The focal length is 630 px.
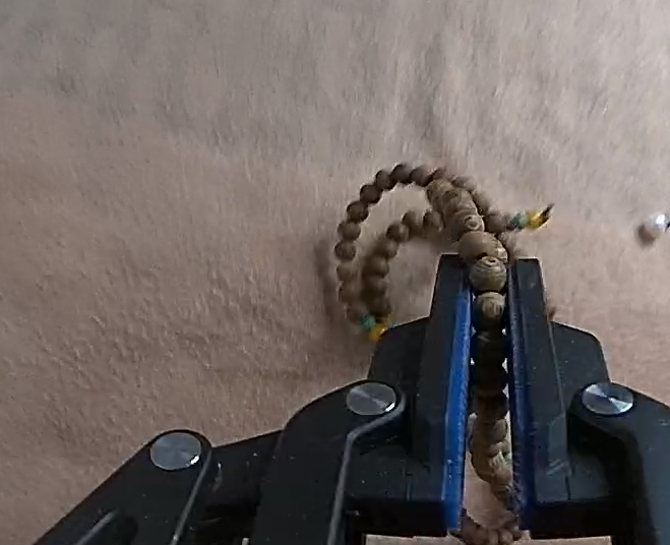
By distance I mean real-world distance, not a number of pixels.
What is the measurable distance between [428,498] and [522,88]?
0.606ft

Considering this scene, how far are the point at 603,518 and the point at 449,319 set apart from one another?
4.3 centimetres

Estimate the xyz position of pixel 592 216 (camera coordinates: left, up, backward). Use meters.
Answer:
(-0.089, 0.018, -0.206)

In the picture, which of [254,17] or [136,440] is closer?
[136,440]

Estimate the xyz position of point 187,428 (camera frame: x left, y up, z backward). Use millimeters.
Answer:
(46, -49, -186)

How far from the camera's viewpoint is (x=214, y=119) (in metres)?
0.207

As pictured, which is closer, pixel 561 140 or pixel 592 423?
pixel 592 423

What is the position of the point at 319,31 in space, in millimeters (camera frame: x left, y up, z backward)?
(7, 86, -216)

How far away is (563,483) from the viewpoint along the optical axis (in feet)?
0.221

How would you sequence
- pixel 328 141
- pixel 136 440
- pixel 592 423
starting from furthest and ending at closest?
pixel 328 141 > pixel 136 440 > pixel 592 423

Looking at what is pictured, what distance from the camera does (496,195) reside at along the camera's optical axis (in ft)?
0.675

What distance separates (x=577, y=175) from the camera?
0.209 meters

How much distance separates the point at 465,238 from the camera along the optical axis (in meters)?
0.132

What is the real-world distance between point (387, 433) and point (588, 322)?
0.140 meters

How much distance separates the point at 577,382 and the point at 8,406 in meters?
0.176

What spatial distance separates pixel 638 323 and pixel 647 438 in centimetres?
14.7

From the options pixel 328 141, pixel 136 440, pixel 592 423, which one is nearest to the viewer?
pixel 592 423

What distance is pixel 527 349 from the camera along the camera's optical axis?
8.8 centimetres

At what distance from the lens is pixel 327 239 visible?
0.656 feet

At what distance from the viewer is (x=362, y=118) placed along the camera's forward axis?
0.689 ft

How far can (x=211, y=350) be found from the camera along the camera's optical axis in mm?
191

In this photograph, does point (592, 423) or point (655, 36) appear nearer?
point (592, 423)

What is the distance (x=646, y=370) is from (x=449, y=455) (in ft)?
0.492
